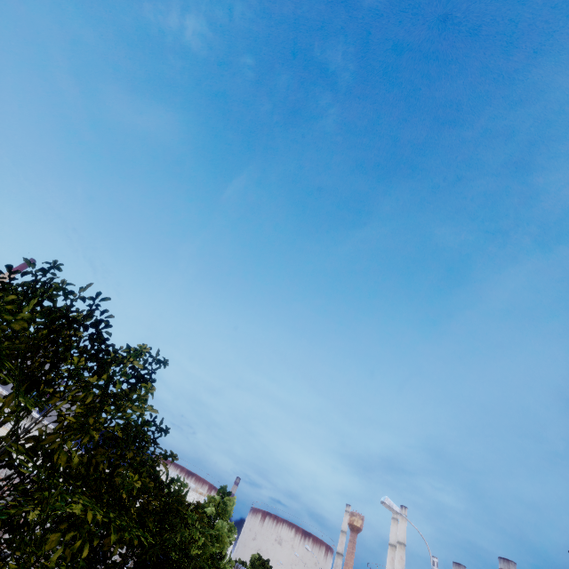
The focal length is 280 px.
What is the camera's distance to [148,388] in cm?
559

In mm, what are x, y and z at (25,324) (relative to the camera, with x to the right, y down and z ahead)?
(-4049, 618, 4445)

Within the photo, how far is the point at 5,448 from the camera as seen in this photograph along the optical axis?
3.97 meters

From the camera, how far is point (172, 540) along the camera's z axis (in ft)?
34.9

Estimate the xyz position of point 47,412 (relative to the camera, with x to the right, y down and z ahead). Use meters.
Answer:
(-3.70, 2.01, 4.44)

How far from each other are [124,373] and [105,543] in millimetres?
2594

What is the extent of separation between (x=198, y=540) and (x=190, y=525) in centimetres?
66

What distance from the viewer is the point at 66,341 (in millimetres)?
4305

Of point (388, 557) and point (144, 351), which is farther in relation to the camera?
point (388, 557)

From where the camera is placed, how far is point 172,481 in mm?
6266

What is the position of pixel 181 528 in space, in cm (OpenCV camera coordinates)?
(-405, 962, 1122)

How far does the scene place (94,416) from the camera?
13.4ft

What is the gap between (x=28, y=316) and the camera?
4496 mm

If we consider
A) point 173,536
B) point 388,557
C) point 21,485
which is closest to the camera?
point 21,485

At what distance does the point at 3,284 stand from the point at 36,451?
287cm

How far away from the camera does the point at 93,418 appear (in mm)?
4188

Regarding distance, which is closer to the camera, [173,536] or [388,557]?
[173,536]

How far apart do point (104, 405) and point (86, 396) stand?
46cm

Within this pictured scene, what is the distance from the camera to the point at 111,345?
15.4 ft

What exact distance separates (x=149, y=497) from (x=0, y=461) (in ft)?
7.53

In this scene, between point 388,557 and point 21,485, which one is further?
point 388,557

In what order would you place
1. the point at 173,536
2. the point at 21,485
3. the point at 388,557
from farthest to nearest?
the point at 388,557 > the point at 173,536 > the point at 21,485

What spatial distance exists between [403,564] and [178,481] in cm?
9029
